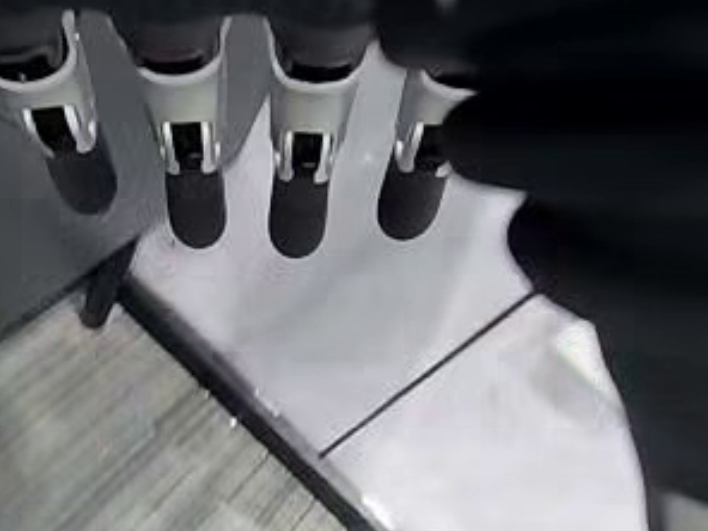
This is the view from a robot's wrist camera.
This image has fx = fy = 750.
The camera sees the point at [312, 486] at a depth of 28.0 inches.
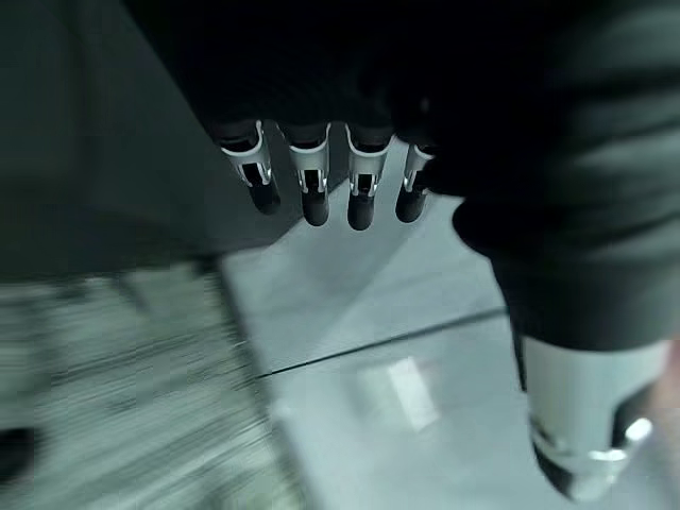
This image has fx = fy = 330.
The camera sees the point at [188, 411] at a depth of 24.6 inches.
